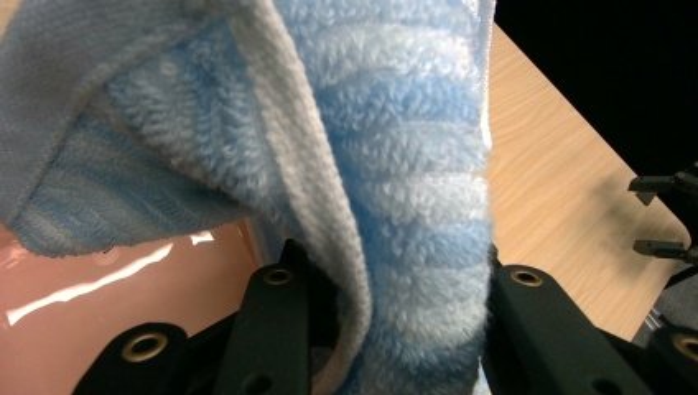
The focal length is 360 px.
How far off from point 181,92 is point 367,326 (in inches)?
2.25

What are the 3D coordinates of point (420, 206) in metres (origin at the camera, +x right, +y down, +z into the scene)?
(0.013, 0.002, 0.063)

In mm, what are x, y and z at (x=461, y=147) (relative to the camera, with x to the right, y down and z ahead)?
(20, -9, 65)

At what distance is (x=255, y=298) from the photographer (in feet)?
0.219

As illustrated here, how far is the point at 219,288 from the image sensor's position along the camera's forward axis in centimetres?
26.8

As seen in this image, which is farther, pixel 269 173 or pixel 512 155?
pixel 512 155

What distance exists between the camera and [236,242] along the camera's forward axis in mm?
287

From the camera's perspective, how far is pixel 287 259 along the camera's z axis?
83mm

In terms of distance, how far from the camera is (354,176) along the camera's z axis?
0.067m

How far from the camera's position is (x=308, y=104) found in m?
0.064

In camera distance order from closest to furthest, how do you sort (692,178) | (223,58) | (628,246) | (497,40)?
(223,58) < (692,178) < (628,246) < (497,40)

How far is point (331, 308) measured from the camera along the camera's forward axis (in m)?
0.077

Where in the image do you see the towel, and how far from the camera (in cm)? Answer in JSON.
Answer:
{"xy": [395, 163], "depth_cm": 6.3}

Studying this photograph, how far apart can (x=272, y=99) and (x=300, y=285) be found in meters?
0.036

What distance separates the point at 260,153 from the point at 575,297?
0.418m

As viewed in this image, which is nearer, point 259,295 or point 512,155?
point 259,295

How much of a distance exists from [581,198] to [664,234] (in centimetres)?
13.5

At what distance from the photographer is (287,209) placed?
6.9 cm
